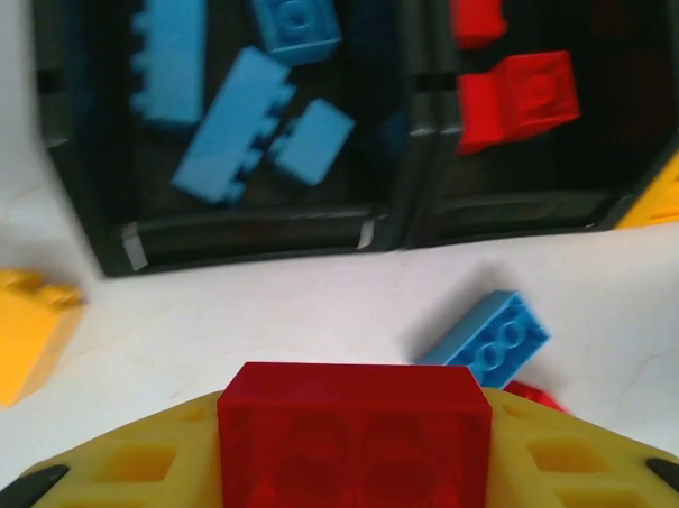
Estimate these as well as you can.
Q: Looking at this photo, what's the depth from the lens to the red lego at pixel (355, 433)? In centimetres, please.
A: 7.1 cm
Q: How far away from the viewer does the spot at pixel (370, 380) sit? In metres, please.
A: 0.078 m
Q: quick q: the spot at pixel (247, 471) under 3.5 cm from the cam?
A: no
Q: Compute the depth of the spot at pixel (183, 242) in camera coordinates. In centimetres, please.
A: 16.5 cm
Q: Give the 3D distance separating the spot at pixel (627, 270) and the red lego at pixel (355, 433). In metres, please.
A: 0.259 m
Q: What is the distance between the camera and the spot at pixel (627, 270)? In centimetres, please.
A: 26.3 cm
